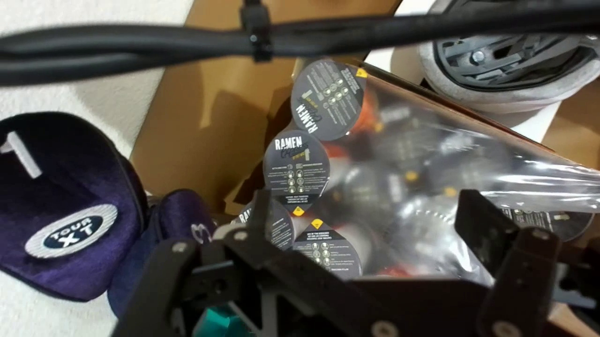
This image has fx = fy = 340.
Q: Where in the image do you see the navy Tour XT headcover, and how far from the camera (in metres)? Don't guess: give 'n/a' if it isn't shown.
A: (70, 224), 0.269 meters
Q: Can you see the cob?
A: nope
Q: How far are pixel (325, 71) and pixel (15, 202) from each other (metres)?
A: 0.325 meters
